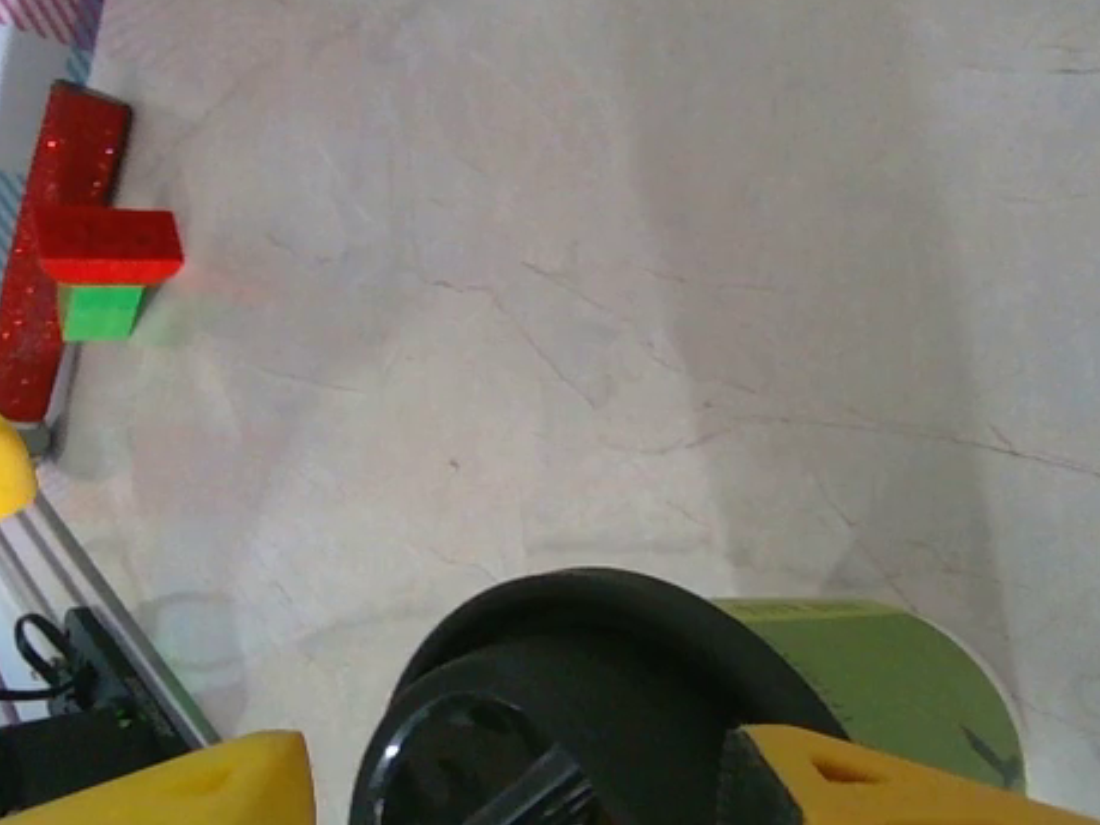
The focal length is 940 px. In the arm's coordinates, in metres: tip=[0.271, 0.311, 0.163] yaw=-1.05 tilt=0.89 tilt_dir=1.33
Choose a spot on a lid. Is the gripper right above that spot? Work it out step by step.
Lid: at (564, 804)
Going straight down, the gripper lands at: (640, 744)
Gap right in the image ≈ -0.014 m
Gap up in the image ≈ -0.010 m
Image right, in the arm's axes = (cos(yaw), sin(yaw)) = (cos(-1.05), sin(-1.05)) = (0.498, -0.867)
Image up, in the arm's axes = (-sin(yaw), cos(yaw)) = (0.867, 0.498)
Move = gap right × image right + gap up × image up = -0.014 × (0.498, -0.867) + (-0.010) × (0.867, 0.498) = (-0.016, 0.007) m
New position = tip + move = (0.271, 0.311) + (-0.016, 0.007) = (0.255, 0.318) m
Distance to move = √((-0.016)² + 0.007²) = 0.017 m
Lined up (within 0.02 m)? 0.017 < 0.02, so yes
